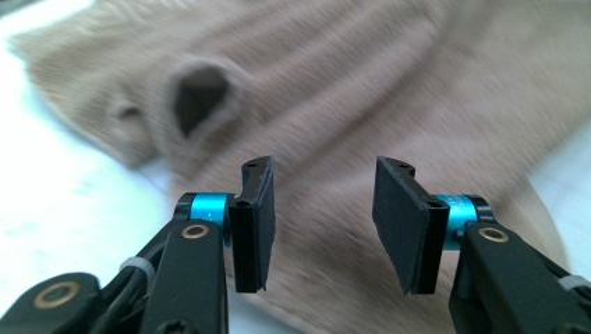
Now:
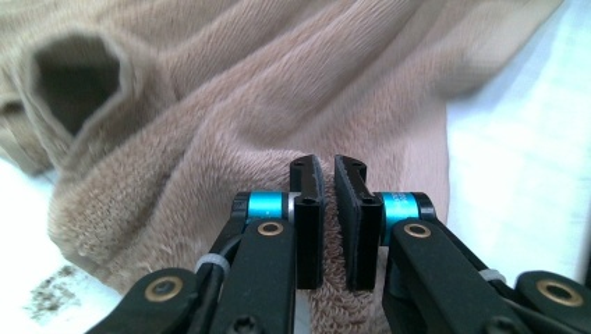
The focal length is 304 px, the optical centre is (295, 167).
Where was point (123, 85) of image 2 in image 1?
[232, 106]
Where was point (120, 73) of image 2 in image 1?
[230, 95]
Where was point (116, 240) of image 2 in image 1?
hidden
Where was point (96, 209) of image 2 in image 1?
hidden
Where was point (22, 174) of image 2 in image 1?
[123, 169]
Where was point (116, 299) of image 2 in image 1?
hidden
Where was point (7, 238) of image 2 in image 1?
[113, 219]
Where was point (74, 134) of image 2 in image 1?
[186, 138]
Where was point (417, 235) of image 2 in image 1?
on the gripper
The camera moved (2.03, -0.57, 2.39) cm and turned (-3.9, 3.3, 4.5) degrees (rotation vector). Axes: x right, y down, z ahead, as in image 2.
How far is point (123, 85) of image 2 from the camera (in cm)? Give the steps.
In image 1: (232, 106)
Lens distortion: small
Corrected for the turn = (232, 106) rotated by (3.9, -3.3, -4.5) degrees = (207, 89)
Parallax in x = 207 - 123 = 84 px
Pixels from centre = 207 - 295 = -88 px
Depth = (focal length · move right - pixels from centre · move ahead) / parallax = (304 · 2.03 - (-88) · 2.39) / 84 = (617.12 - (-210.32)) / 84 = 827.44 / 84 = 9.9 cm
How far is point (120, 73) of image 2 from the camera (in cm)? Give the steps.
In image 1: (230, 95)
Lens distortion: small
Corrected for the turn = (230, 95) rotated by (3.9, -3.3, -4.5) degrees = (204, 78)
Parallax in x = 204 - 120 = 84 px
Pixels from centre = 204 - 295 = -91 px
Depth = (focal length · move right - pixels from centre · move ahead) / parallax = (304 · 2.03 - (-91) · 2.39) / 84 = (617.12 - (-217.49)) / 84 = 834.61 / 84 = 9.9 cm
